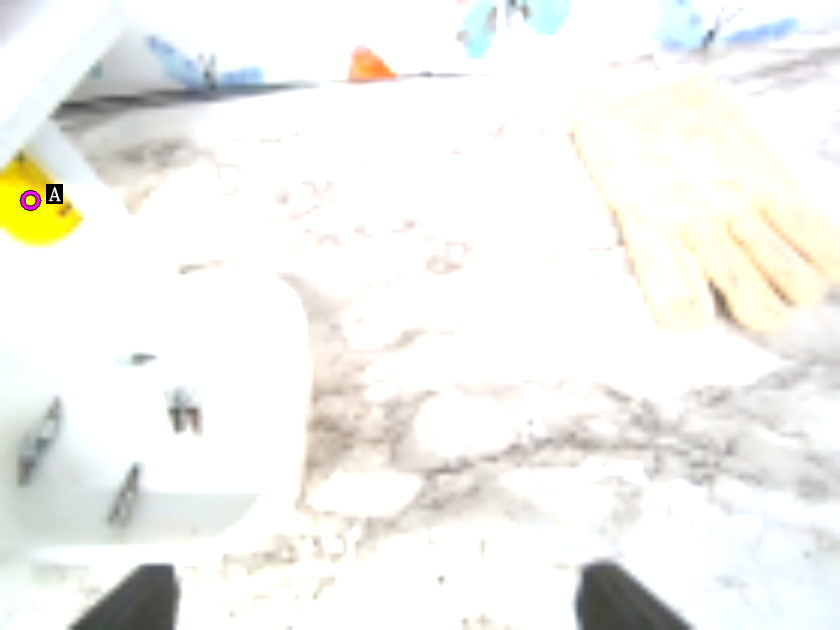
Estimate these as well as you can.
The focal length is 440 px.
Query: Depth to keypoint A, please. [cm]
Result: 36.6 centimeters.
